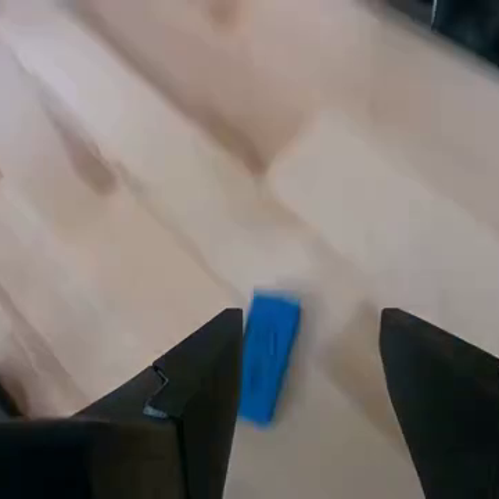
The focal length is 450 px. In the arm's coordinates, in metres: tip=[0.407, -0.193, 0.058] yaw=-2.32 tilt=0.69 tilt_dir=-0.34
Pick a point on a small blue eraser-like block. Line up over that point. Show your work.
Small blue eraser-like block: pixel (273, 313)
Going straight down, the gripper lands at: (361, 349)
Gap right in the image ≈ -0.033 m
Gap up in the image ≈ 0.015 m
Image right, in the arm's axes = (cos(yaw), sin(yaw)) = (cos(-2.32), sin(-2.32)) = (-0.681, -0.732)
Image up, in the arm's axes = (-sin(yaw), cos(yaw)) = (0.732, -0.681)
Move = gap right × image right + gap up × image up = -0.033 × (-0.681, -0.732) + 0.015 × (0.732, -0.681) = (0.033, 0.014) m
Target = tip + move = (0.407, -0.193) + (0.033, 0.014) = (0.440, -0.179) m
Length of the move = √(0.033² + 0.014²) = 0.036 m
Lined up before the move (within 0.02 m)? 0.036 ≥ 0.02, so no
